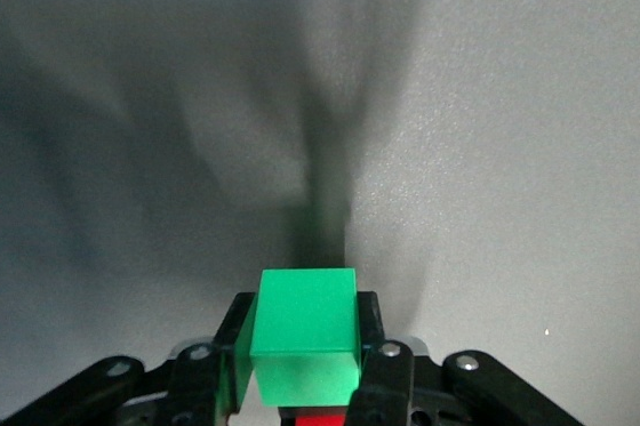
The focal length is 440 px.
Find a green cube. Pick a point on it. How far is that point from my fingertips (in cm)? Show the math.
Where the fingertips would meet: at (307, 336), depth ~ 16.4 cm
Green cube: at (304, 350), depth ~ 13.1 cm
Forward = object depth - fingertip depth = 13.1 - 16.4 = -3.3 cm
Right of the fingertips ~ 0.1 cm
Down from the fingertips ~ -0.9 cm
Straight-line distance = sqrt(forward**2 + right**2 + down**2) = sqrt((-3.3)**2 + 0.1**2 + (-0.9)**2) = 3.4 cm
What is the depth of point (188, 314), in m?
0.196
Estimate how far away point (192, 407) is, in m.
0.089
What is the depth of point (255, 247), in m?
0.175
